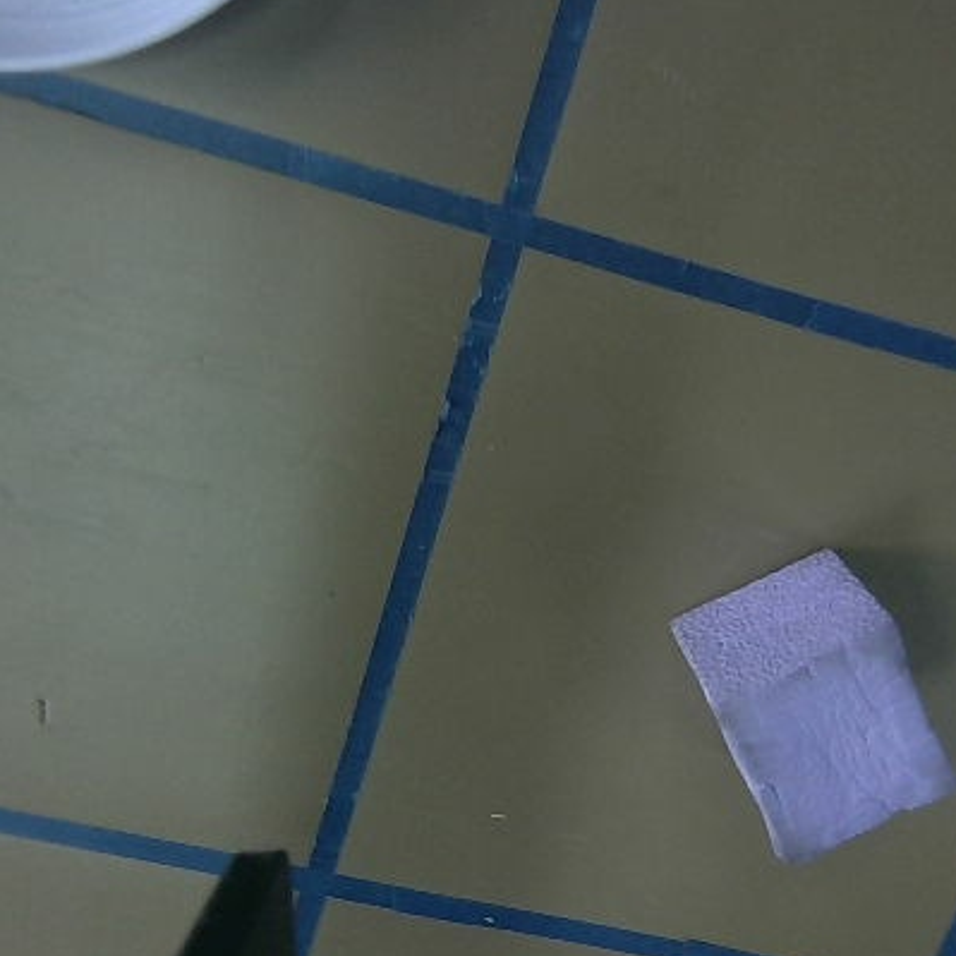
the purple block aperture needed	55mm
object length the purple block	80mm
